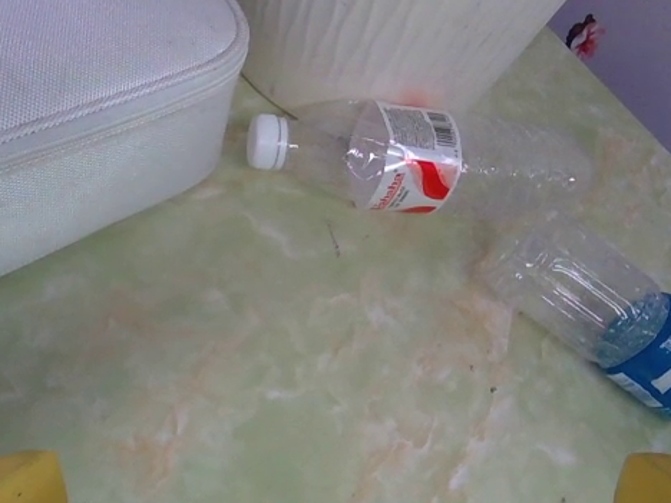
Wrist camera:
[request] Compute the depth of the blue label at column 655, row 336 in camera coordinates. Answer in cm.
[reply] It's about 32.5 centimetres away.
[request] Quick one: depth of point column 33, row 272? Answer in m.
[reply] Somewhere near 0.285 metres.
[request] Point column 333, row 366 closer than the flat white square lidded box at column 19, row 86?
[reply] No
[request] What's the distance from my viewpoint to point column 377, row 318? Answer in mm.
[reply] Depth: 337 millimetres.
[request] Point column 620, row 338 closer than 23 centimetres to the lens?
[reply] No
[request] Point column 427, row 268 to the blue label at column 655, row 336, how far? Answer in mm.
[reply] My estimate is 139 millimetres.
